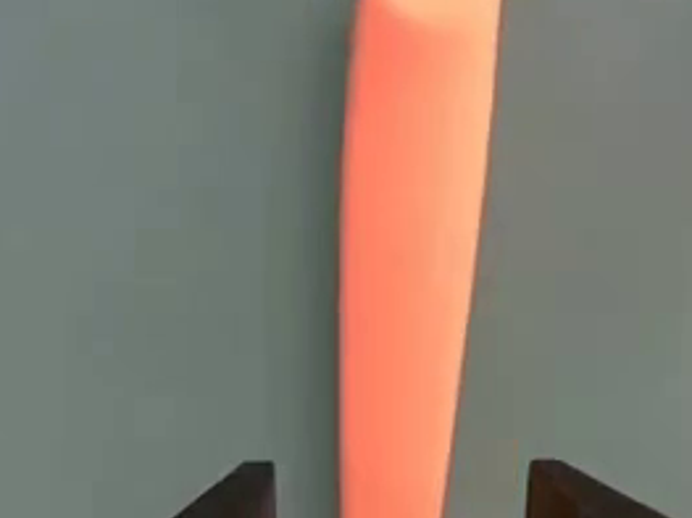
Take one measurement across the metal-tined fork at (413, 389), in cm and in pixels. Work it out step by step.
Actual size ~ 1.8 cm
Edge pixels: (337, 383), (458, 394)
Apparent size = sqrt((458 - 337)**2 + (394 - 383)**2) = 121 px
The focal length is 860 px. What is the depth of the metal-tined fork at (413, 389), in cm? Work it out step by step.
Distance = focal length * actual size / apparent size = 860 * 1.8 / 121 = 12.8 cm
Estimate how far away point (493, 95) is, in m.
0.132
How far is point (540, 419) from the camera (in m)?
0.141
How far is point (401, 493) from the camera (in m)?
0.129
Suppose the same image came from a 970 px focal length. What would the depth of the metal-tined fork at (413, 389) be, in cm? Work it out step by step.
Distance = focal length * actual size / apparent size = 970 * 1.8 / 121 = 14.4 cm
